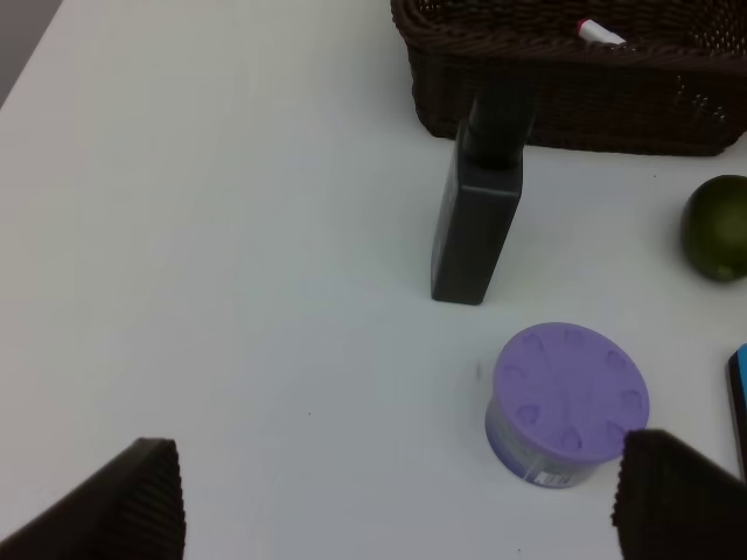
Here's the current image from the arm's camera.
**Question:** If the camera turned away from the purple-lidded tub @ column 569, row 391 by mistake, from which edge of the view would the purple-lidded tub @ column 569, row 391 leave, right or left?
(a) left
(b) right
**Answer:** b

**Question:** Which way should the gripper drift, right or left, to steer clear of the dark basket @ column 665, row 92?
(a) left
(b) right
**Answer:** a

